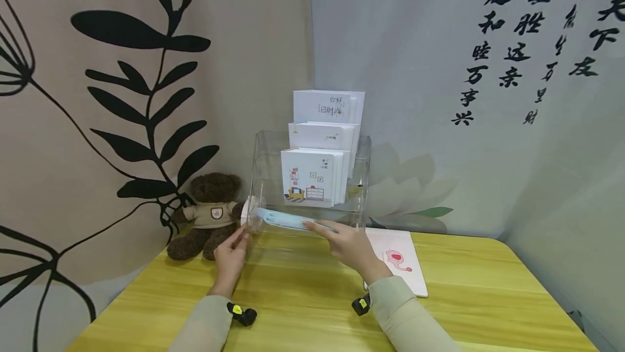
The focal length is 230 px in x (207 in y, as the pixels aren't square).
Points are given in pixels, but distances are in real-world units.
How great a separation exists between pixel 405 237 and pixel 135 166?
0.740 metres

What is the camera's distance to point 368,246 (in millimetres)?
482

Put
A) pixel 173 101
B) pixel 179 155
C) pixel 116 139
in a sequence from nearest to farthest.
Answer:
1. pixel 116 139
2. pixel 173 101
3. pixel 179 155

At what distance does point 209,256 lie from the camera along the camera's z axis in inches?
22.98

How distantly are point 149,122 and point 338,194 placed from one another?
503mm

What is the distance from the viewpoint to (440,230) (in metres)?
0.766

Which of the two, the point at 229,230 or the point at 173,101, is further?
the point at 229,230

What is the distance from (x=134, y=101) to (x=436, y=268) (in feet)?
2.769

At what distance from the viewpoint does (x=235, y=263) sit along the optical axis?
0.518 metres

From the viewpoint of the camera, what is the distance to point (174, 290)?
0.533 metres

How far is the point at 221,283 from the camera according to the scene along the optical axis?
0.491 metres

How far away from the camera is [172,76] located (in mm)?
550

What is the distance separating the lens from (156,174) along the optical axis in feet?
1.975

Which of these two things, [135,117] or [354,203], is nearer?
[135,117]

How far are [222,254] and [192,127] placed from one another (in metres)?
0.379

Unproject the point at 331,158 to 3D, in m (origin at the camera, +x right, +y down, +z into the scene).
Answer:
(0.034, -0.045, 0.551)

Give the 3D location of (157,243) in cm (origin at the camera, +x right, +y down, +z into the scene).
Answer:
(-41.9, 19.6, 61.5)

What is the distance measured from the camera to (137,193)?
0.561 m

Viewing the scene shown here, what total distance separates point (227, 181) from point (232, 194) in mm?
49

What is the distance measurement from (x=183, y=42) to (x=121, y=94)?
0.184 metres

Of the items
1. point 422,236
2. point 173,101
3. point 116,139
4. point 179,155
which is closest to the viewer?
point 116,139

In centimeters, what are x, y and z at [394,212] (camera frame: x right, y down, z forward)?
(24.9, 13.0, 75.1)

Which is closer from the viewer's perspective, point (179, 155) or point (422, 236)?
point (179, 155)
